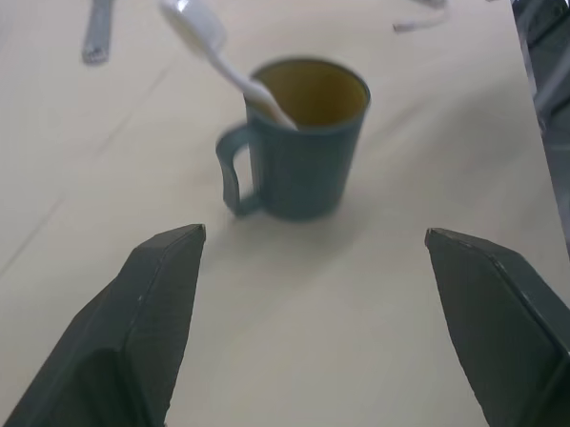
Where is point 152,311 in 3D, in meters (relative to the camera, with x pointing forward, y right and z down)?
(0.066, -0.023, 0.017)

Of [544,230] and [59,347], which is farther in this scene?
[544,230]

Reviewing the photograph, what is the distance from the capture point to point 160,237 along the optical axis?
0.280 feet

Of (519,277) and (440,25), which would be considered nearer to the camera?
(519,277)

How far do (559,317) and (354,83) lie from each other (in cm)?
22.0

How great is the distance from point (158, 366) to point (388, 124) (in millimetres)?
353

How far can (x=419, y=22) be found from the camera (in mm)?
506

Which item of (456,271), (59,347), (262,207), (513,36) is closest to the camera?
(59,347)

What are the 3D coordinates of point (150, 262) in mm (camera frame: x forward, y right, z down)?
(72, -26, 9)

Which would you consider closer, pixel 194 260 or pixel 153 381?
pixel 153 381

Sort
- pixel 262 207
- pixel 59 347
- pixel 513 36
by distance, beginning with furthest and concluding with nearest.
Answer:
pixel 513 36 > pixel 262 207 > pixel 59 347

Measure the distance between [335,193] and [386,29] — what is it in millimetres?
329

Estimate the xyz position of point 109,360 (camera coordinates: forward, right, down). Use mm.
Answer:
(58, -27, 23)

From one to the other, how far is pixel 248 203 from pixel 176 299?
208 mm

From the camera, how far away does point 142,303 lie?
64 millimetres

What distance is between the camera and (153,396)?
0.067 m

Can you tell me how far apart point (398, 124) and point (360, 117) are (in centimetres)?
15.9

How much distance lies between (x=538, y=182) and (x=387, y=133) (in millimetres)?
144

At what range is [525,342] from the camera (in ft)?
0.205

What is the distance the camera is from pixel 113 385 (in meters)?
0.060

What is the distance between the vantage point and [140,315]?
0.063m

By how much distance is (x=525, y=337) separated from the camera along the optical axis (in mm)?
63

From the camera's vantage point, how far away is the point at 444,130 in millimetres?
373
